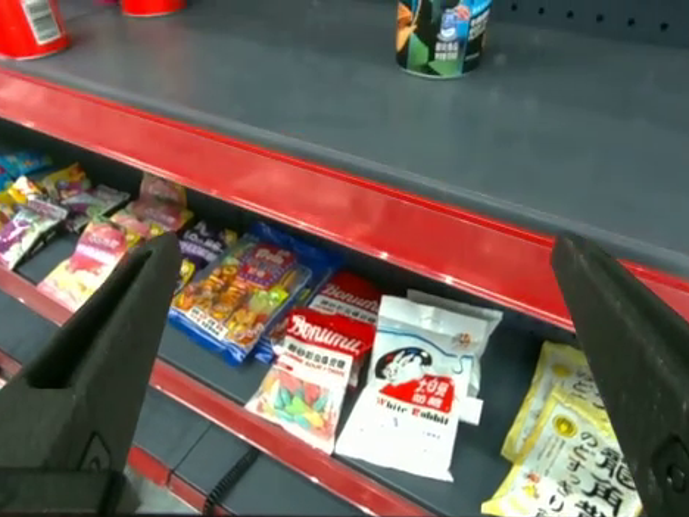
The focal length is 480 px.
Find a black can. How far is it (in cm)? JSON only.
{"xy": [442, 34], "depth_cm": 34.3}
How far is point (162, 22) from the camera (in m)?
0.488
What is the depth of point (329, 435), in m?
0.592
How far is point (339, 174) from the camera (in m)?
0.279
